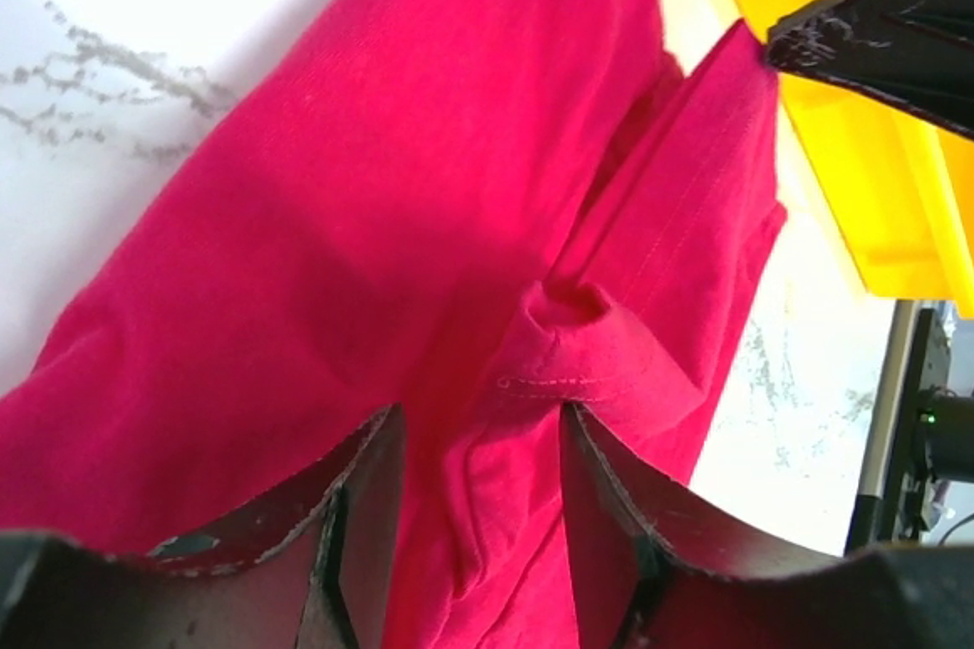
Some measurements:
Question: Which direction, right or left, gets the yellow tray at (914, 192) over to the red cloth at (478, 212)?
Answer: left

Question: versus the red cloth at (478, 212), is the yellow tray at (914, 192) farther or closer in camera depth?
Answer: farther

